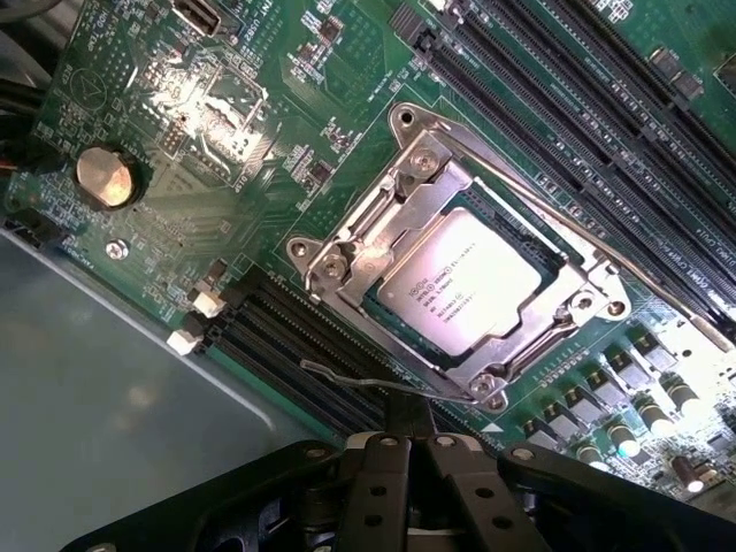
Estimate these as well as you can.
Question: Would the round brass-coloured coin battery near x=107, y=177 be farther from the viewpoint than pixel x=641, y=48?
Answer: Yes.

